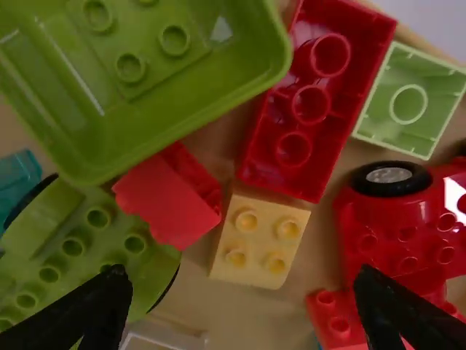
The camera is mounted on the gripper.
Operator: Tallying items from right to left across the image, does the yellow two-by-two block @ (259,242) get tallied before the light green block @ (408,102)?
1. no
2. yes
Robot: 1
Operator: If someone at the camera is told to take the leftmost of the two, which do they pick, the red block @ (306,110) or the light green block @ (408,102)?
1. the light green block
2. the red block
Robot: 2
